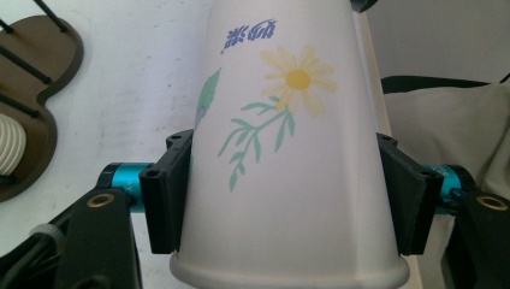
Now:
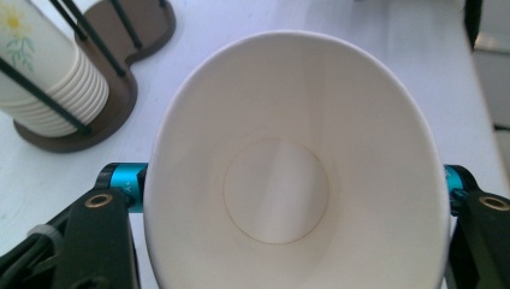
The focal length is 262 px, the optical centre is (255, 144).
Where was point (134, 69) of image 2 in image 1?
[49, 105]
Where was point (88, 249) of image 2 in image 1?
on the gripper
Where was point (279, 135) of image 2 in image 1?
hidden
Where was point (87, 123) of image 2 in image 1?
[9, 172]
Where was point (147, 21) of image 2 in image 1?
[51, 51]
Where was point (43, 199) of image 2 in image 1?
out of view
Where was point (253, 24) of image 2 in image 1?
[160, 36]
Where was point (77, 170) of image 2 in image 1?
[12, 217]
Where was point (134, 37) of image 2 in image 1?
[38, 75]
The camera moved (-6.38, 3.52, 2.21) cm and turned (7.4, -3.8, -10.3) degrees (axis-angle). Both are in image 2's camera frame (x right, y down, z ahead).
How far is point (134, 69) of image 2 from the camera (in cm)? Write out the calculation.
In image 1: (49, 105)
Lens distortion: small
Corrected for the turn = (49, 105) rotated by (-7.4, 3.8, 10.3) degrees = (86, 108)
Parallax in x = 86 - 134 = -48 px
Pixels from centre = 86 - 255 = -169 px
Depth = (focal length * move right - pixels from centre * move ahead) / parallax = (262 * (-6.38) - (-169) * 2.21) / (-48) = (-1671.56 - (-373.49)) / (-48) = -1298.07 / (-48) = 27.0 cm
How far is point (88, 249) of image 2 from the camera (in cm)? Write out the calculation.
In image 1: it moves with the camera, so can't triangulate
Estimated depth ~ 5.2 cm
